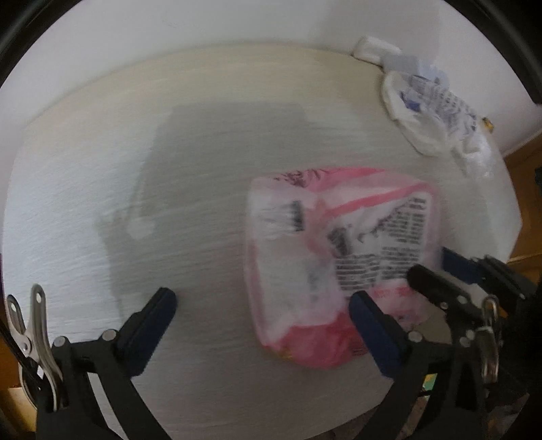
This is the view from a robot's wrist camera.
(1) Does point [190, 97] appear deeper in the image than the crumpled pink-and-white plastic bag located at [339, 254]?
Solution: yes
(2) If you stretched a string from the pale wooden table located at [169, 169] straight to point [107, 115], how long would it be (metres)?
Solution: 0.098 metres
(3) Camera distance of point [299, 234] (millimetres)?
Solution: 114 millimetres
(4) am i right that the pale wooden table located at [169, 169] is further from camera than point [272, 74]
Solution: no
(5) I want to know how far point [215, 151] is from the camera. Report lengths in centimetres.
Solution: 12.8 centimetres
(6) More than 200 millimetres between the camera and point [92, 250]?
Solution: no
